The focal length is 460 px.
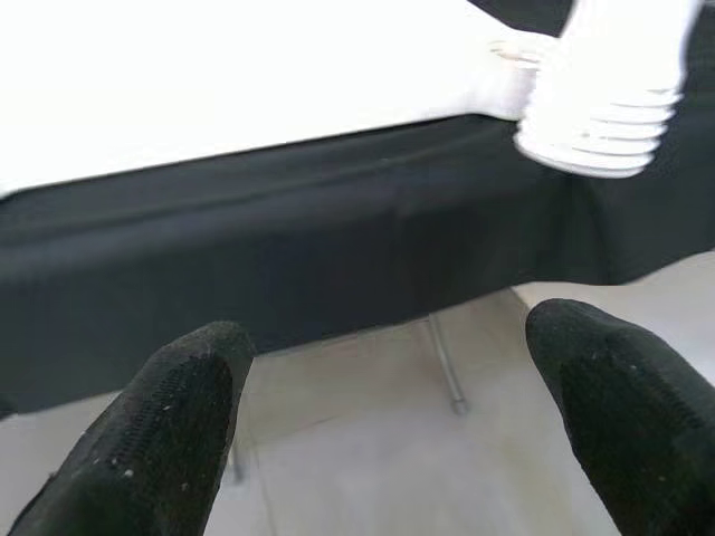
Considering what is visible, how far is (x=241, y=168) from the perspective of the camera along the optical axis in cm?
26.9

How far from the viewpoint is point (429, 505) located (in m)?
0.80

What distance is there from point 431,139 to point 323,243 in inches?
4.18

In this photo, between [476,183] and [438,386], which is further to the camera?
[438,386]

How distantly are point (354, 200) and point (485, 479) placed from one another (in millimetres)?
747

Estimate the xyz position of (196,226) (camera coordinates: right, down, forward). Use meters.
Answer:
(-0.084, -0.022, 0.239)

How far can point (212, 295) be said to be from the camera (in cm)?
25.0

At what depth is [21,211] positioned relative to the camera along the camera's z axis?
23.4cm

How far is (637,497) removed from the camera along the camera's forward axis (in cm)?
6.6

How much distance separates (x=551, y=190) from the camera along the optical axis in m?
0.28

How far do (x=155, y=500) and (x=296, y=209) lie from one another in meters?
0.20

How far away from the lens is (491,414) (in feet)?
2.92

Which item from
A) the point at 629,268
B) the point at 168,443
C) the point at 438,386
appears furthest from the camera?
the point at 438,386

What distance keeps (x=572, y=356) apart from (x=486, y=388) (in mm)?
892

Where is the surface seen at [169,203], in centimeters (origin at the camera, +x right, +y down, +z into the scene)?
(-9.9, -3.4, 24.2)

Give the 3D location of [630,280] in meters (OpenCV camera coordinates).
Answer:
(0.191, 0.009, 0.317)

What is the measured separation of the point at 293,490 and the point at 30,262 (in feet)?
2.31

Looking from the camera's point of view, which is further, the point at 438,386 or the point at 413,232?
the point at 438,386

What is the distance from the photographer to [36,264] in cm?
22.2

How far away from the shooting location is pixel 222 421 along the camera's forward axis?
8.2 centimetres

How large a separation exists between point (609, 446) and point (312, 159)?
0.24 meters

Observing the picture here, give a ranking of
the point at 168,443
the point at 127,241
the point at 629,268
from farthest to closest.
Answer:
1. the point at 629,268
2. the point at 127,241
3. the point at 168,443

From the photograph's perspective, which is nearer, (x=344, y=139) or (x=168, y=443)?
(x=168, y=443)
